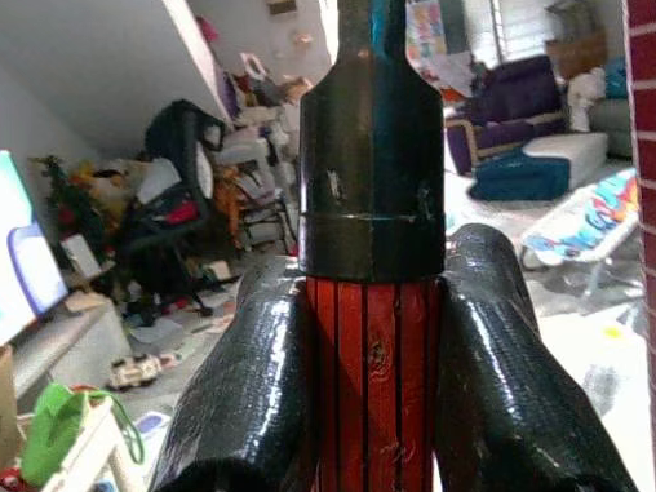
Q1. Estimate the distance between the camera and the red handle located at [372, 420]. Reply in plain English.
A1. It's roughly 3.0 inches from the lens.

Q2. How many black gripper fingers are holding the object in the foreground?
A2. Two gripper fingers

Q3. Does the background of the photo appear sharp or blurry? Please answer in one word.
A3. Blurry

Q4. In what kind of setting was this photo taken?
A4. A cluttered room indoors

